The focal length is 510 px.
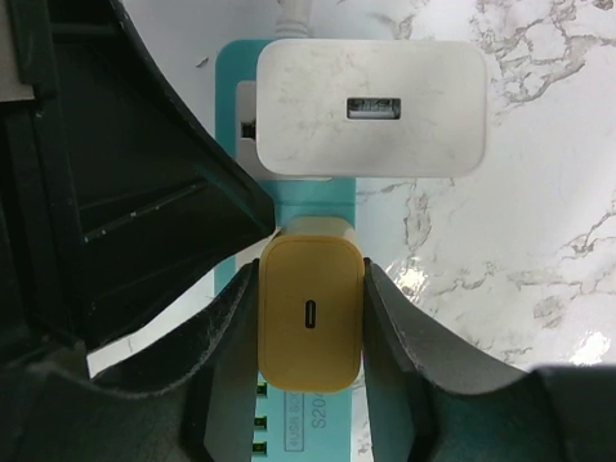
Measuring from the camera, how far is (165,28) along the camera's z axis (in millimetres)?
196

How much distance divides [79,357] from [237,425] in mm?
37

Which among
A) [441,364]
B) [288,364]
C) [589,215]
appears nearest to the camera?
[441,364]

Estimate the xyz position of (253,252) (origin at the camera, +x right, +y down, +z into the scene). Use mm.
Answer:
(-19, 7, 173)

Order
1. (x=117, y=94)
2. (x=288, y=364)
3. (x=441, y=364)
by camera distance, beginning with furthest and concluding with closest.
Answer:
(x=288, y=364), (x=117, y=94), (x=441, y=364)

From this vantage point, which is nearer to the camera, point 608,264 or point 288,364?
point 288,364

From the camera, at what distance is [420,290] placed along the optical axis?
0.207 meters

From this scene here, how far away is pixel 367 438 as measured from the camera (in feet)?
0.703

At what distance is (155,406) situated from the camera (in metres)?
0.054

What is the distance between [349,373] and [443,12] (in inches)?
5.70

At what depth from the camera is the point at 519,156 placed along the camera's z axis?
200 millimetres

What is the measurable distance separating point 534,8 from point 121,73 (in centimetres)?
16.6

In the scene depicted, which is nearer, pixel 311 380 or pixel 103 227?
pixel 103 227

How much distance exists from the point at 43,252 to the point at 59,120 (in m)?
0.023

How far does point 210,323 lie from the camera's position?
100 mm

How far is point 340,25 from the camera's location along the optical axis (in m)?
0.195

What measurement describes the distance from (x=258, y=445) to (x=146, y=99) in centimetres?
12.9

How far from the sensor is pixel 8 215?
0.271 ft

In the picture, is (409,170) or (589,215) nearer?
(409,170)

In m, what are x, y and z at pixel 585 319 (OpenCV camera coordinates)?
(0.115, 0.037, 0.207)

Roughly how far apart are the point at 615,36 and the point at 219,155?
0.168m

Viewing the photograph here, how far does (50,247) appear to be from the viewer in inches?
3.46

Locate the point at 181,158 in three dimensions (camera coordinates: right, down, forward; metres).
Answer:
(-0.032, -0.018, 0.127)
